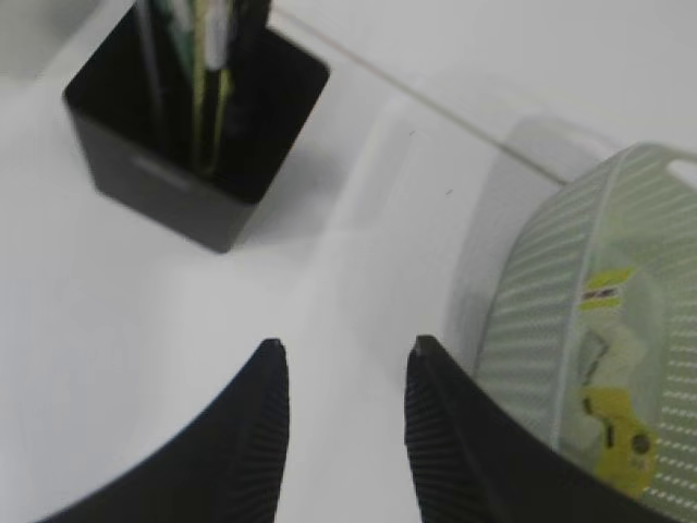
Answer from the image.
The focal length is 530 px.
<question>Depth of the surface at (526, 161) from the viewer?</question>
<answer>About 370 millimetres</answer>
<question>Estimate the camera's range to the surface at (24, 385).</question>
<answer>About 241 millimetres</answer>
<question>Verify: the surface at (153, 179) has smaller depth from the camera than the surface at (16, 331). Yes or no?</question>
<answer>Yes</answer>
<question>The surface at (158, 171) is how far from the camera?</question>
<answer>About 198 millimetres</answer>
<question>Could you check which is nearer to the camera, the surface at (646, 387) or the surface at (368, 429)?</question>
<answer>The surface at (368, 429)</answer>
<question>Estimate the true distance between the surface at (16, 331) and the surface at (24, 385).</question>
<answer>About 24 millimetres</answer>
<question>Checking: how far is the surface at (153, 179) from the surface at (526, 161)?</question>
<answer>About 257 millimetres</answer>
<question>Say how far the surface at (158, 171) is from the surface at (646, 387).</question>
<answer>About 324 millimetres</answer>
